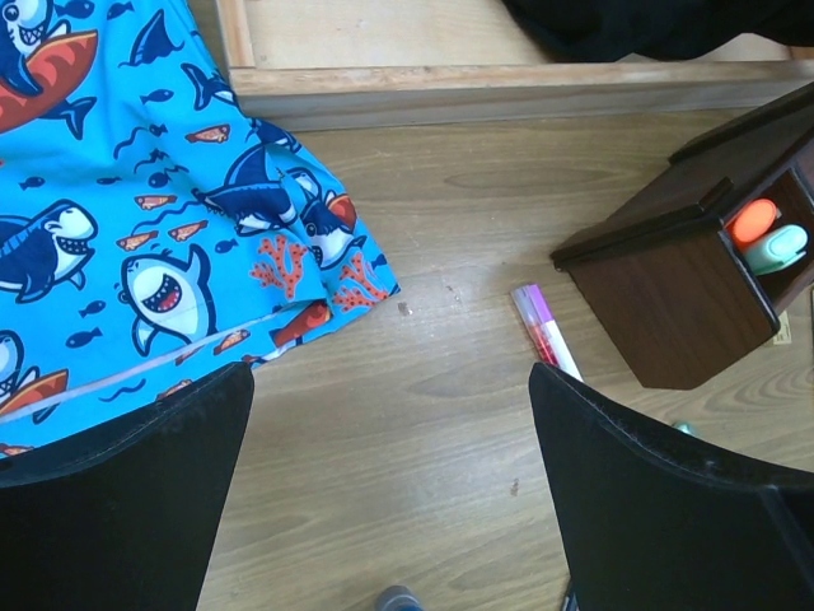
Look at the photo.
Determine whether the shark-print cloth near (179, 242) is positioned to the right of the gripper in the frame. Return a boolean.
False
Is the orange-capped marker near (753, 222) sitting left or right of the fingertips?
I'm going with right.
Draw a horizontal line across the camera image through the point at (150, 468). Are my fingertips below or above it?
The fingertips appear above the point at (150, 468) in the camera image.
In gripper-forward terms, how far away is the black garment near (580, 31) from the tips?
The black garment near (580, 31): 31.5 centimetres.
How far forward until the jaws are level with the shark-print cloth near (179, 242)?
About 15.1 centimetres.
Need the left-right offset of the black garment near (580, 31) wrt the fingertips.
I'd say 13.3 centimetres right.
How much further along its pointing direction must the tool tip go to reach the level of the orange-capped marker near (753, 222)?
About 12.8 centimetres.
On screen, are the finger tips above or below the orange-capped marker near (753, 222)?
The finger tips appear below the orange-capped marker near (753, 222) in the image.
